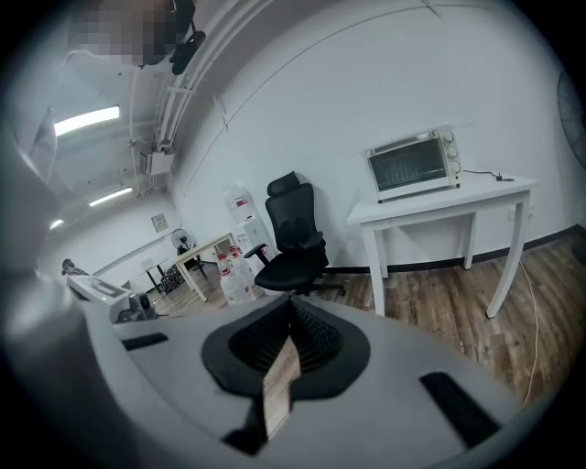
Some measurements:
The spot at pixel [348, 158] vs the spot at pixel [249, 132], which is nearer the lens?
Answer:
spot at pixel [348, 158]
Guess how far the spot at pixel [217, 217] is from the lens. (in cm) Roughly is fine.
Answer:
228
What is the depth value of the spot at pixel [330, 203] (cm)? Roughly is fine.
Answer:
115
